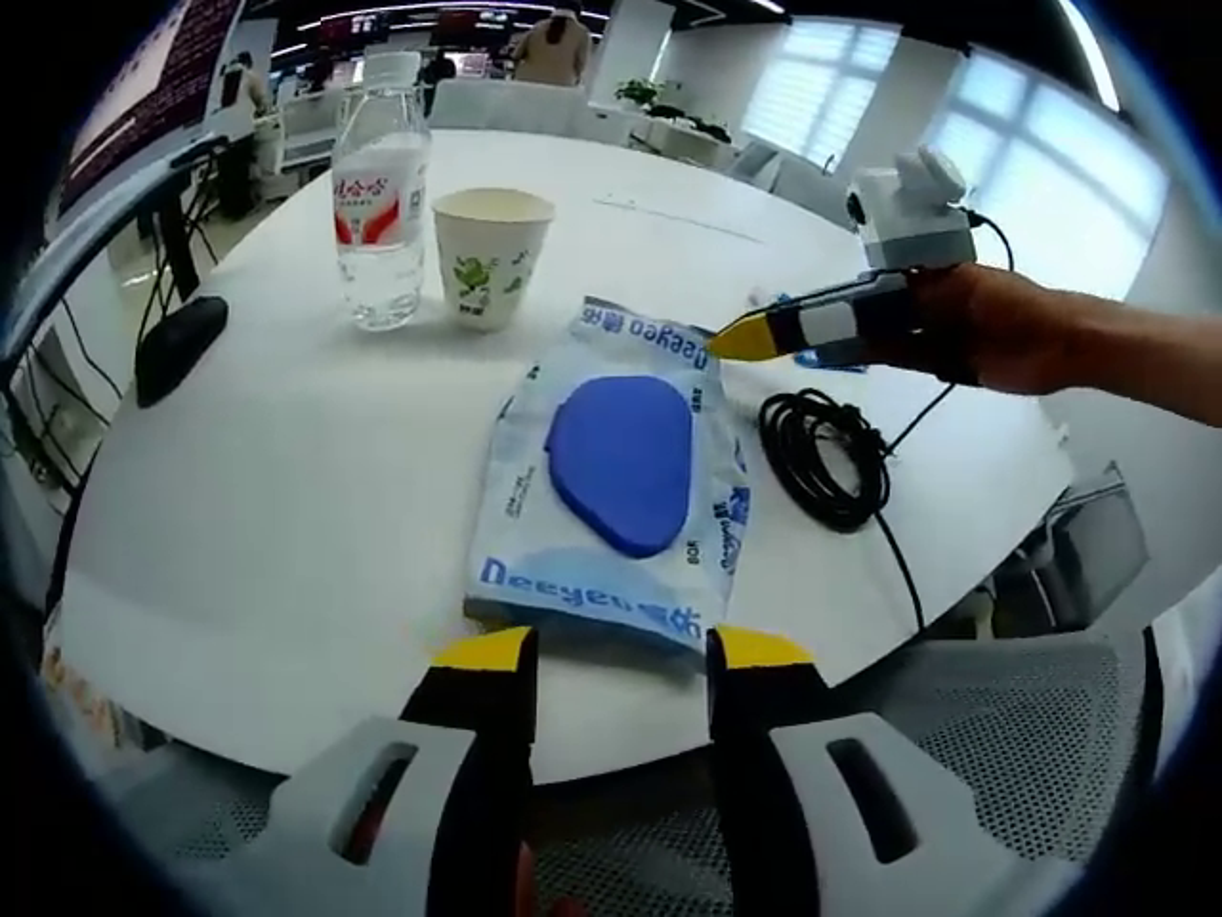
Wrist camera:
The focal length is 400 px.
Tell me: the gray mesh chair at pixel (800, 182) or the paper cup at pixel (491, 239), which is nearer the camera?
The paper cup
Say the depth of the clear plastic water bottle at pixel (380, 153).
13.0 cm
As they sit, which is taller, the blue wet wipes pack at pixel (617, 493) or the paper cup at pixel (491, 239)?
The paper cup
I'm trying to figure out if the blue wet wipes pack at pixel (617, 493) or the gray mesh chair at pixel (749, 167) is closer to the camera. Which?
The blue wet wipes pack
